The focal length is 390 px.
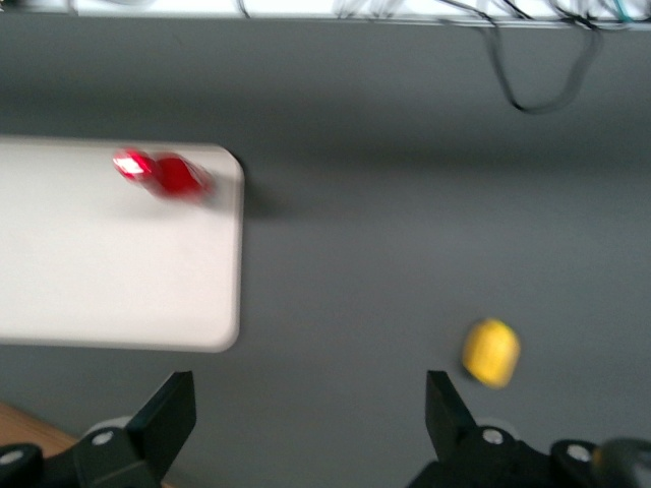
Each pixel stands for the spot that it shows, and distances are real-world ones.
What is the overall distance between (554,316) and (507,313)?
0.222 ft

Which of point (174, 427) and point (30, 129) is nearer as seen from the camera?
point (174, 427)

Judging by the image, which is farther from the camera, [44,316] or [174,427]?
[44,316]

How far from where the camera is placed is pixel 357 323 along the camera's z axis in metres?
0.529

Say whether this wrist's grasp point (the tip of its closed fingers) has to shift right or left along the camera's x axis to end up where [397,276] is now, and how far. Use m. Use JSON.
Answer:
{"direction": "right", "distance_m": 0.100}

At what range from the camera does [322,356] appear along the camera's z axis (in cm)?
52.9

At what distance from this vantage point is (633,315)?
1.770 ft

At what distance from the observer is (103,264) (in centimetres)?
51.7

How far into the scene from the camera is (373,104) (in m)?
0.524

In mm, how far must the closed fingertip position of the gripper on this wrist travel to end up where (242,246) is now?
386

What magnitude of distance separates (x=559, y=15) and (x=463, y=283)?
388 mm

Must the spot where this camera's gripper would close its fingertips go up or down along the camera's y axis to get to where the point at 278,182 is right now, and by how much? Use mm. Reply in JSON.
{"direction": "up", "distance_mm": 136}

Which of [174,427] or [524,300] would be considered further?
[524,300]

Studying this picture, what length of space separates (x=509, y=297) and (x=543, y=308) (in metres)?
0.051

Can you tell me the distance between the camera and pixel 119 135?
51.4 centimetres

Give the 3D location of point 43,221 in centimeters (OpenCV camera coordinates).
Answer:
(-38.0, -3.1, 51.4)

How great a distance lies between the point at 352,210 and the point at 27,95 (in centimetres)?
45.2

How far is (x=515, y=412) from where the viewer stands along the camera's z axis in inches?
21.18

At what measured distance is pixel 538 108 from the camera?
1.741 feet

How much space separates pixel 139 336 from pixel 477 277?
462 millimetres

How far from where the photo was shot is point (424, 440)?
535 millimetres

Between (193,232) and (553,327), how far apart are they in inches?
19.96

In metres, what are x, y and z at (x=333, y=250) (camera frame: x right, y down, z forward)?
(0.004, 0.008, 0.526)

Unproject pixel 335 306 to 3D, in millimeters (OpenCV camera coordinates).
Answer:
(7, 83, 528)

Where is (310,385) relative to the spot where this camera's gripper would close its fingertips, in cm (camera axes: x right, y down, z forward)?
(-1.6, 13.8, 37.4)
